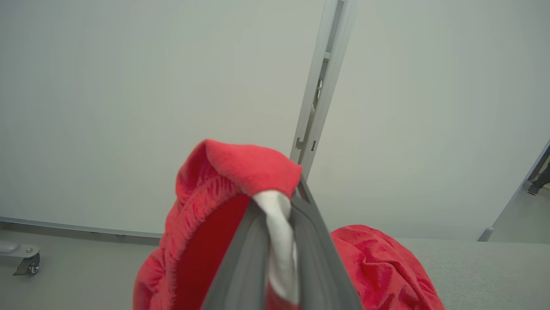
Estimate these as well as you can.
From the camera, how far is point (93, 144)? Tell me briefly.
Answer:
Depth: 59.8 centimetres.
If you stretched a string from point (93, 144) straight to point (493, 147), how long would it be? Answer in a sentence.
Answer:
It's about 137.7 centimetres.
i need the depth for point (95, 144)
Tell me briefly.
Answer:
About 60.0 centimetres.
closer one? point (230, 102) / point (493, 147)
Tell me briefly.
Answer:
Point (230, 102).
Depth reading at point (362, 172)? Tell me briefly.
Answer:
Around 74.5 centimetres.
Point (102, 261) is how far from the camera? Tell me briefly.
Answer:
Roughly 67.4 centimetres.
